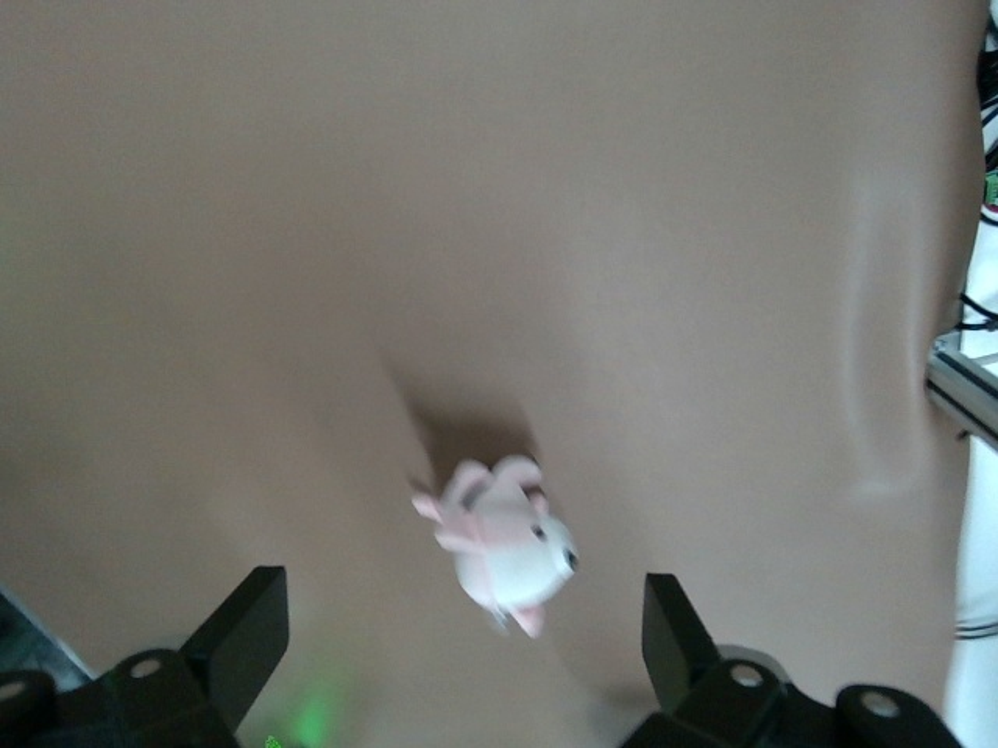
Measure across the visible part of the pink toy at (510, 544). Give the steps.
Real span ~ 16.8 cm
Edges: (462, 462), (544, 601)
Apparent span = sqrt((544 - 462)**2 + (601 - 462)**2) = 161 px
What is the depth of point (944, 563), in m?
0.74
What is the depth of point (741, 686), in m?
0.10
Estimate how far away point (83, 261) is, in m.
0.56
